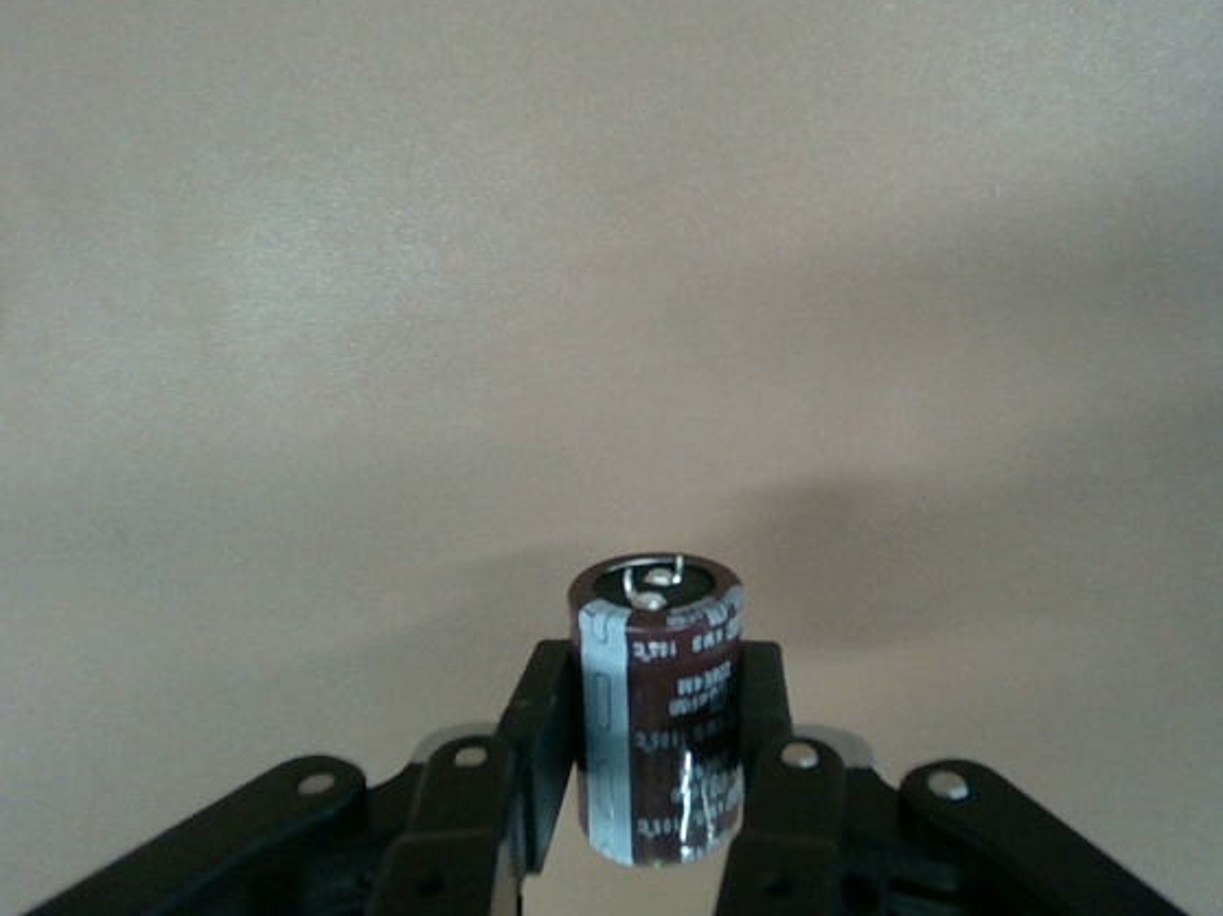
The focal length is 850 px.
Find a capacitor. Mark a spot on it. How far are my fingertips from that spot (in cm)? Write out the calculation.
Where the fingertips would meet: at (655, 720), depth ≈ 16.4 cm
Capacitor: at (660, 733), depth ≈ 13.7 cm
Forward = object depth − fingertip depth = 13.7 − 16.4 = -2.7 cm
Right of the fingertips ≈ 0.3 cm
Down from the fingertips ≈ -0.8 cm
Total distance = √(forward² + right² + down²) = √((-2.7)² + 0.3² + (-0.8)²) = 2.8 cm
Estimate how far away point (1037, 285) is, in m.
0.217
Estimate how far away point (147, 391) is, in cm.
22.2
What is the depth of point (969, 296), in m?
0.217
